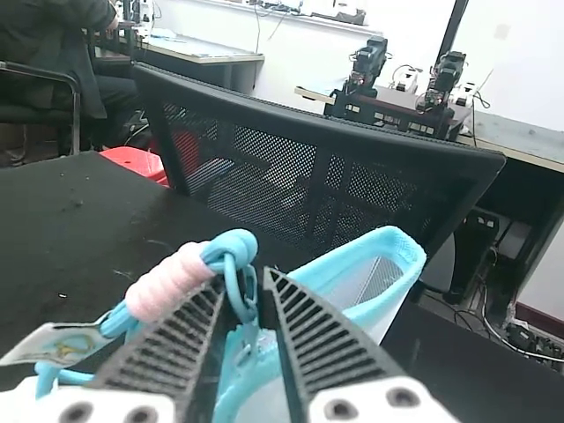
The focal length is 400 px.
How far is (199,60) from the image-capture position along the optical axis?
1.79 meters

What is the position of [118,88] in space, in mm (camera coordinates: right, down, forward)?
(-637, -475, 1614)

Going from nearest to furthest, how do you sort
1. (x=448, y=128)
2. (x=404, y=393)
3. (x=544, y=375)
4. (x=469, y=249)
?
(x=404, y=393), (x=544, y=375), (x=448, y=128), (x=469, y=249)

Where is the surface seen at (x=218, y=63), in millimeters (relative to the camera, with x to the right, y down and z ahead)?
(-273, -674, 1890)

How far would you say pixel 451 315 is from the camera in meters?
1.38

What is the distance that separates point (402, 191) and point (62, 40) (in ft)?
4.59

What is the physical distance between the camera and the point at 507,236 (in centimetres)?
150.8

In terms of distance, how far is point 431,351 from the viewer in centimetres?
42.6

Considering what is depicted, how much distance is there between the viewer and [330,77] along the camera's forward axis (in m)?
1.92

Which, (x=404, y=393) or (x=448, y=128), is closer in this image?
(x=404, y=393)

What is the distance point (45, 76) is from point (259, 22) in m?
1.08

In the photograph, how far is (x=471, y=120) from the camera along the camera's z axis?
4.606 ft

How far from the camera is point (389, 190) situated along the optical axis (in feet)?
1.59

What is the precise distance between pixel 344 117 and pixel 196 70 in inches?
39.29

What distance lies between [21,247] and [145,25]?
6.101 feet

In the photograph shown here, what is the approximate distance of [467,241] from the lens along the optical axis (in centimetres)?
145.1

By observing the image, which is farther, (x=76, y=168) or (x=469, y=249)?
(x=469, y=249)

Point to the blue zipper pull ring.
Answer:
[239, 265]
